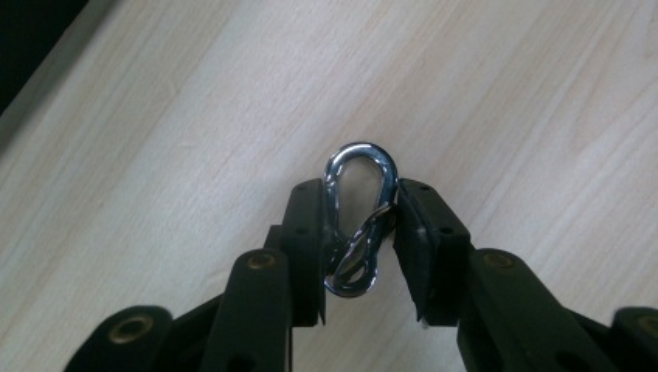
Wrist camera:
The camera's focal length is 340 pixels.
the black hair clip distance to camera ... No black hair clip in view
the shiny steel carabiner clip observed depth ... 9.6 cm
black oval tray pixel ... No black oval tray visible
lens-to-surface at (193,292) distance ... 11.4 cm
